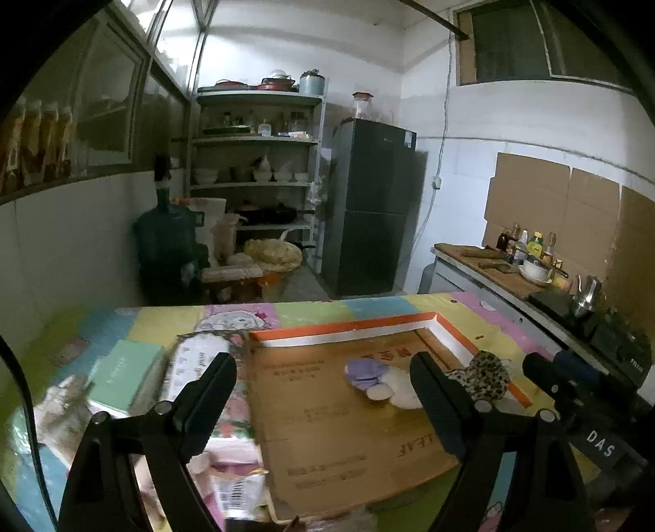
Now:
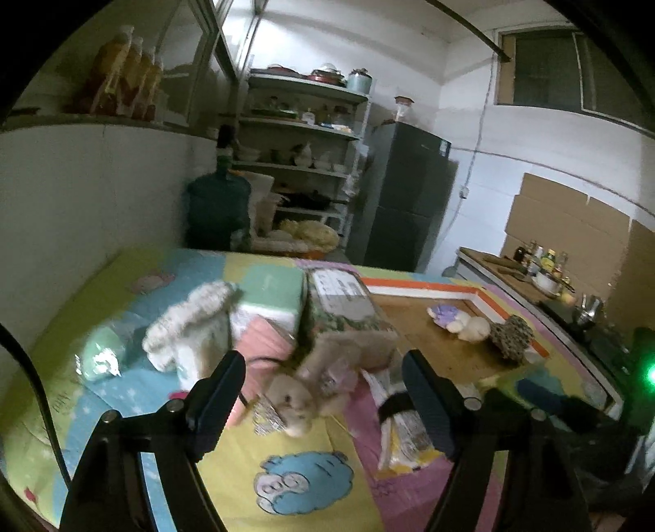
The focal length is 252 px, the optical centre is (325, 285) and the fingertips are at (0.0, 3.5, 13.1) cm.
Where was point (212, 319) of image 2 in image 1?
[66, 416]
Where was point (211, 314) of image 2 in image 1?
[59, 414]
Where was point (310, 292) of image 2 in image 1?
[166, 376]
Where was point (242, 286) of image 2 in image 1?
[96, 376]
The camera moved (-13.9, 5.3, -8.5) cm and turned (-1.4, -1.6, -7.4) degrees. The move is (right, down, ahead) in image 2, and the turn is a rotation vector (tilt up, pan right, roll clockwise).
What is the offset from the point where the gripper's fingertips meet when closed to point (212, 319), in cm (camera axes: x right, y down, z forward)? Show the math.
In image 1: (66, 416)
Lens distortion: too large to triangulate
Depth ≈ 19.4 cm
Right of the camera ≈ -9.4 cm
Down from the camera ≈ 2.9 cm
Offset = (right, down, depth) - fingertips = (-9.4, 2.9, 19.4) - (0.0, 3.5, 13.1) = (-9.4, -0.6, 6.3) cm
Between the fingers? no
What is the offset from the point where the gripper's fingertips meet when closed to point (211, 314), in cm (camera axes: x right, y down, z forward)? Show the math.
In image 1: (59, 414)
Lens distortion: too large to triangulate
Depth ≈ 18.1 cm
Right of the camera ≈ -8.9 cm
Down from the camera ≈ 2.2 cm
Offset = (right, down, depth) - fingertips = (-8.9, 2.2, 18.1) - (0.0, 3.5, 13.1) = (-8.9, -1.3, 5.0) cm
Between the fingers? no
